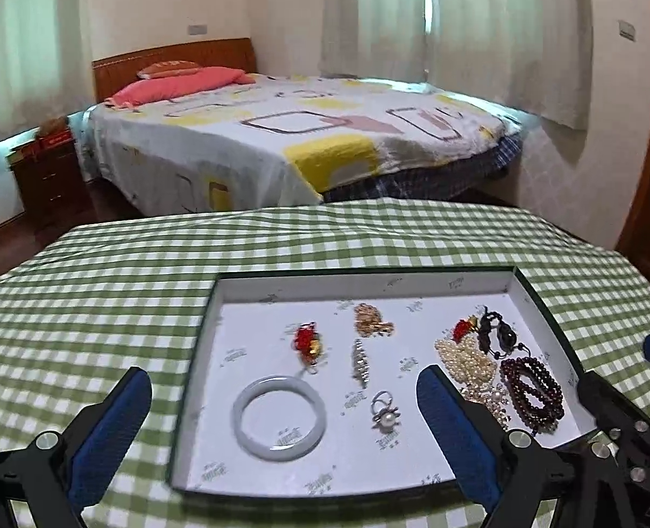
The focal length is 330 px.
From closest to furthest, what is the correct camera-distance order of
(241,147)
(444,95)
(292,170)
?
(292,170) → (241,147) → (444,95)

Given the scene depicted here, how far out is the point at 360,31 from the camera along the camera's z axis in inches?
64.25

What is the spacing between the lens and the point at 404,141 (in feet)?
2.433

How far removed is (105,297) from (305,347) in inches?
9.87

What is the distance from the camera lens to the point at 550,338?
0.270 m

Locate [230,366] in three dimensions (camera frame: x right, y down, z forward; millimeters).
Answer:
(-79, 87, 264)

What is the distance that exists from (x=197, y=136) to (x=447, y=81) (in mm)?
1425

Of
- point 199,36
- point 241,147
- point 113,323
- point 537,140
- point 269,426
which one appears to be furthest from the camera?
point 199,36

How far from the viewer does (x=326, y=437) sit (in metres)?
0.217

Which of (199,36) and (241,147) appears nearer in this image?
(241,147)

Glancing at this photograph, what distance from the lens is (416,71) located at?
1595 millimetres

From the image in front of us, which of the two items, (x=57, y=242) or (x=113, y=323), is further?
(x=57, y=242)

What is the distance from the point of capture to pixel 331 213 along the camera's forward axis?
20.70 inches

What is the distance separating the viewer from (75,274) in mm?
362

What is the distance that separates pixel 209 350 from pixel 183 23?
2753 millimetres

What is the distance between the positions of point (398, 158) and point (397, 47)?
4.277 feet

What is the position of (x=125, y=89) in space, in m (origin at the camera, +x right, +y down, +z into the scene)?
(-1.254, -1.170, 1.656)

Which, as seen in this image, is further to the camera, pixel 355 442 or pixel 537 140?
pixel 537 140

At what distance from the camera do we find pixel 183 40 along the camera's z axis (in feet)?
6.567

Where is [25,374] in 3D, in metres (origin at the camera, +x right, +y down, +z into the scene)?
(-0.306, 0.113, 0.223)

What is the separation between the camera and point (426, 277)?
0.338 meters

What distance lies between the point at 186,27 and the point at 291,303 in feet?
8.924

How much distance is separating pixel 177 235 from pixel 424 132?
78.9 cm
